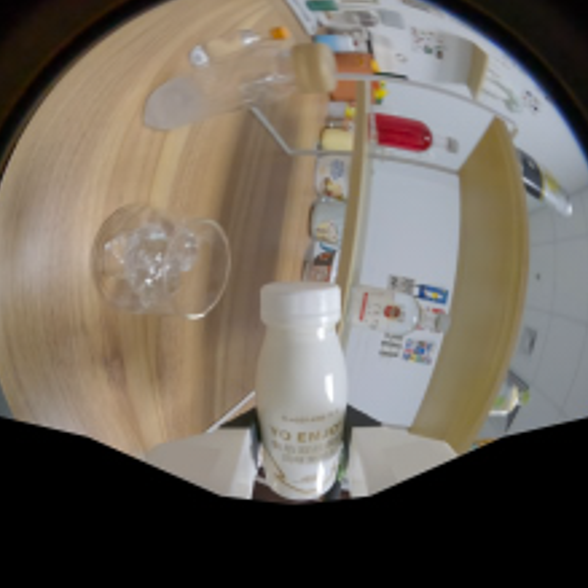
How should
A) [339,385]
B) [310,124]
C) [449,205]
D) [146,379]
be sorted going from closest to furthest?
[339,385], [146,379], [310,124], [449,205]

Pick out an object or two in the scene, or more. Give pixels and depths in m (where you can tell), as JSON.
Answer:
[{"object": "capped milk bottle", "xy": [302, 382], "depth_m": 0.090}, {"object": "ice-filled glass", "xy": [159, 259]}, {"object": "bench", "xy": [116, 140]}]

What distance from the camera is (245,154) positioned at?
0.883 feet

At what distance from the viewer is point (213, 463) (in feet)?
0.209

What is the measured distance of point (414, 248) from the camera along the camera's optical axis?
1.786 meters

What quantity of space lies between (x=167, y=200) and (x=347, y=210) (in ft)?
0.515

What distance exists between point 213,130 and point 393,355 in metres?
2.095

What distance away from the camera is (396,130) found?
167mm

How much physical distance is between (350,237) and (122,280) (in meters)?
0.166

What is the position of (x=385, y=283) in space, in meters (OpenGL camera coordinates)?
(0.775, 0.091, -1.892)

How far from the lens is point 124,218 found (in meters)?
0.124

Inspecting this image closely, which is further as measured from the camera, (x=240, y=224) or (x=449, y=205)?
(x=449, y=205)

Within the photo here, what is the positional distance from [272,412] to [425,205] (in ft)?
7.087

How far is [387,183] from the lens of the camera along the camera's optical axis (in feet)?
5.915

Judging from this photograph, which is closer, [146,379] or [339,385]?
[339,385]

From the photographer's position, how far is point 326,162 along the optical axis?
0.543 metres

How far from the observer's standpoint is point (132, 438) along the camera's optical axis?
0.158 meters

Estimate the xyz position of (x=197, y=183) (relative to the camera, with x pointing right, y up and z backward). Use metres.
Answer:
(-0.099, 0.113, -0.207)
